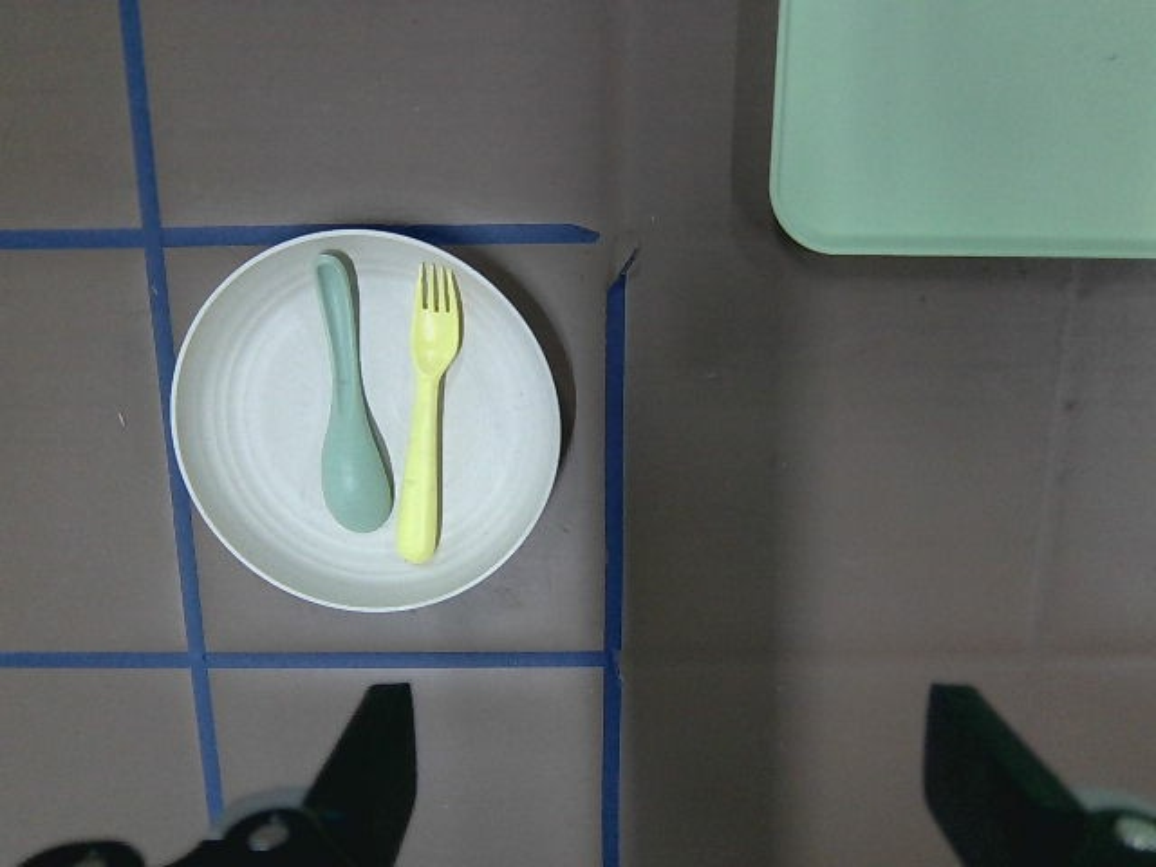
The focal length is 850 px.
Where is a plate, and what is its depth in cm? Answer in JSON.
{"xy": [250, 380], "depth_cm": 45.2}
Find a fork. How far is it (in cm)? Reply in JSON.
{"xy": [436, 333], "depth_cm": 43.5}
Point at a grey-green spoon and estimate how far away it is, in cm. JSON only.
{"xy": [354, 477], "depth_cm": 45.7}
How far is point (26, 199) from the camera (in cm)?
43.0
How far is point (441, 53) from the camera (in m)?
0.414
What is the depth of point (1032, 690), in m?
0.497
